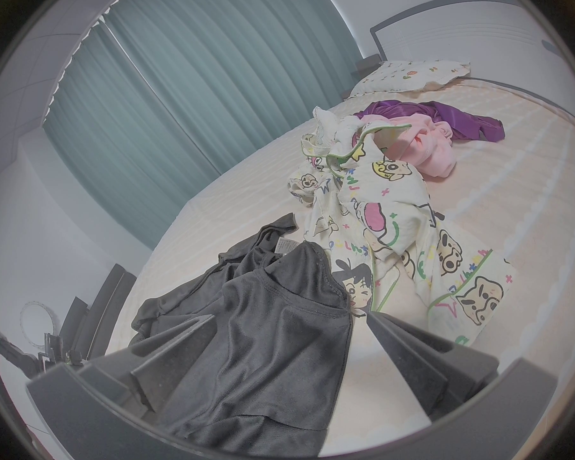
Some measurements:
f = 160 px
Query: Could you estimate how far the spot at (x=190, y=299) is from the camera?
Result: From the viewpoint of this photo, the spot at (x=190, y=299) is 28.6 cm away.
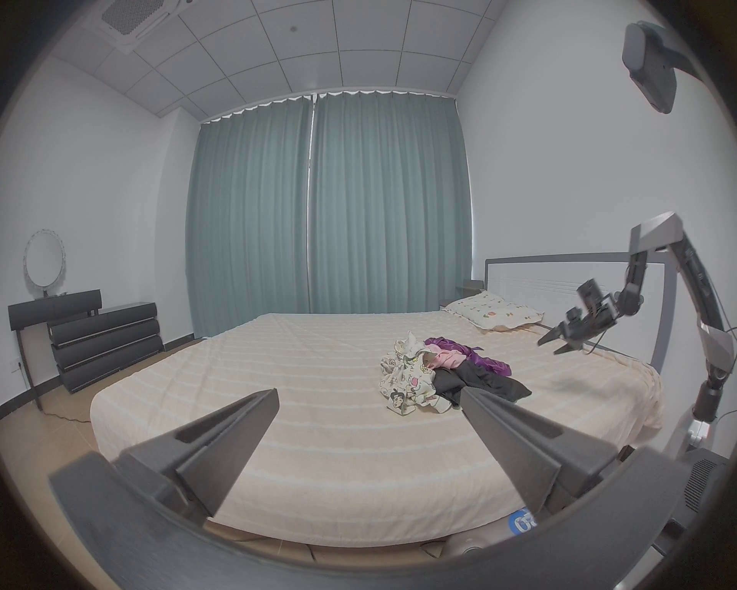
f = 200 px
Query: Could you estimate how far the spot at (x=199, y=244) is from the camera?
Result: From the viewpoint of this photo, the spot at (x=199, y=244) is 188.7 cm away.
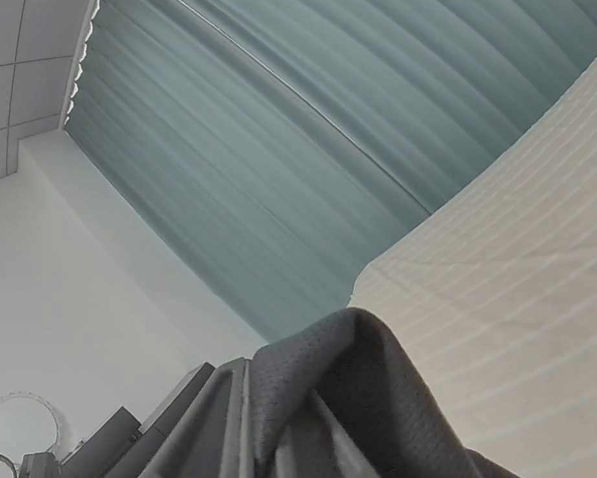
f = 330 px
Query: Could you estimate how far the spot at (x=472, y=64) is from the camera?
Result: From the viewpoint of this photo, the spot at (x=472, y=64) is 128.4 cm away.
